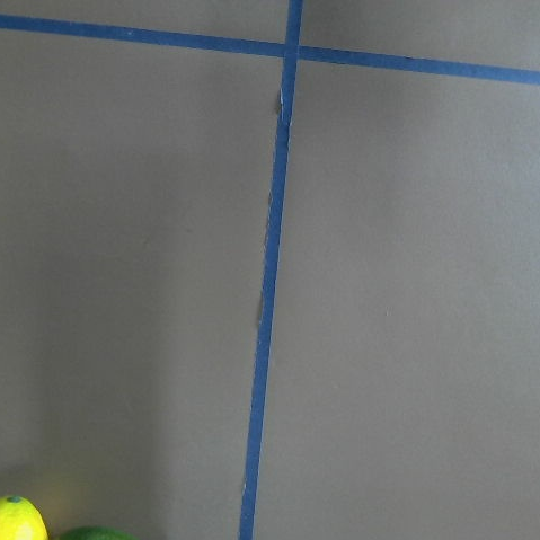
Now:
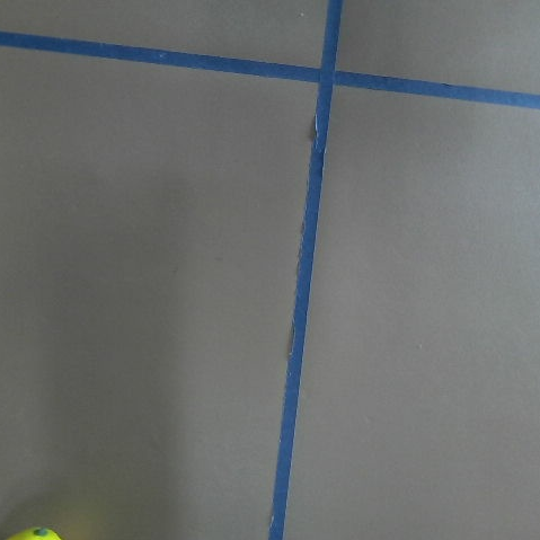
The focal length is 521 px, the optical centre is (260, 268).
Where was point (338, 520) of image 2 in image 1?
[310, 486]
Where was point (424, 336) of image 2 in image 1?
[391, 303]
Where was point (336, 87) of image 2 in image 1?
[300, 61]
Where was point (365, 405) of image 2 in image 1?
[335, 372]
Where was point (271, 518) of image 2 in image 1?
[243, 485]
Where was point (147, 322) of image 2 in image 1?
[118, 293]
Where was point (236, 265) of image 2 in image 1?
[205, 236]
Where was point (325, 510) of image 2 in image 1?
[297, 476]
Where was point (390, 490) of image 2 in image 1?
[361, 456]
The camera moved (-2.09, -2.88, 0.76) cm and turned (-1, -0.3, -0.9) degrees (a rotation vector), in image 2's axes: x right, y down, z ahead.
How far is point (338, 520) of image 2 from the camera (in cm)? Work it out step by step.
Match in image 1: (310, 486)
Lens distortion: small
Without the rotation = (310, 486) rotated by (1, 0.3, 0.9) degrees = (309, 476)
Parallax in y = 476 - 520 = -44 px
Pixels from centre = 476 - 268 = 208 px
Depth = (focal length × move down - pixels from centre × move ahead) / parallax = (521 × (-2.88) - 208 × 0.76) / (-44) = (-1500.48 - 158.08) / (-44) = -1658.56 / (-44) = 37.7 cm
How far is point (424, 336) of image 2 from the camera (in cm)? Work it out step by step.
Match in image 1: (391, 303)
Lens distortion: small
Without the rotation = (391, 303) rotated by (1, 0.3, 0.9) degrees = (393, 296)
Parallax in y = 296 - 336 = -40 px
Pixels from centre = 296 - 268 = 28 px
Depth = (focal length × move down - pixels from centre × move ahead) / parallax = (521 × (-2.88) - 28 × 0.76) / (-40) = (-1500.48 - 21.28) / (-40) = -1521.76 / (-40) = 38.0 cm
